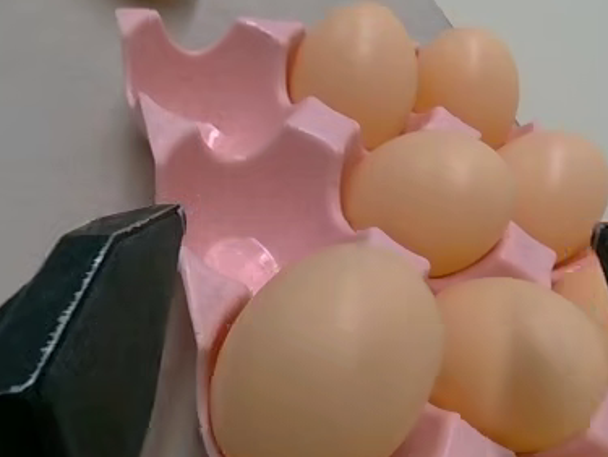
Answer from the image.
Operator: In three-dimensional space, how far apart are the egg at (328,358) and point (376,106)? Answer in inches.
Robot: 3.7 in
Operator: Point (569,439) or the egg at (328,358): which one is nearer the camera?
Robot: the egg at (328,358)
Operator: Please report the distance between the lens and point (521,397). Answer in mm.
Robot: 132 mm
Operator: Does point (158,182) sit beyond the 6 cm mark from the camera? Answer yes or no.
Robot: yes
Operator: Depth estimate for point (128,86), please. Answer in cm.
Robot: 16.7 cm
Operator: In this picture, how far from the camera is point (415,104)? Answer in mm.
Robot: 204 mm
